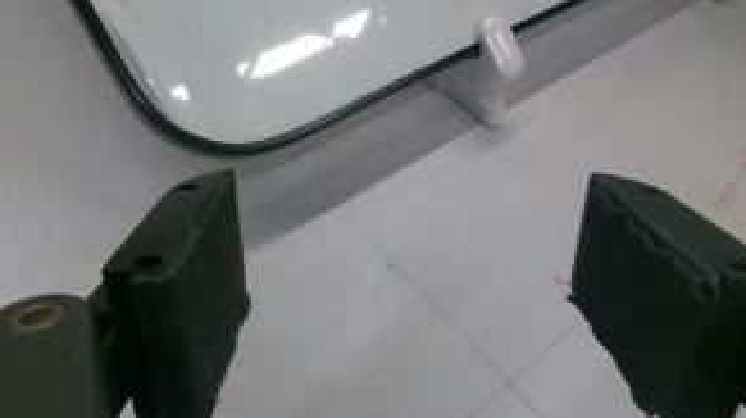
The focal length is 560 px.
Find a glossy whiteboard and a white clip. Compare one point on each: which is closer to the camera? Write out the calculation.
Glossy whiteboard: at (249, 50), depth ≈ 15.4 cm
White clip: at (470, 80), depth ≈ 20.5 cm
Compare the depths: 15.4 < 20.5
Closer: glossy whiteboard
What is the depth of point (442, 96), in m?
0.224
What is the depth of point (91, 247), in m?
0.169
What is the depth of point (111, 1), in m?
0.137
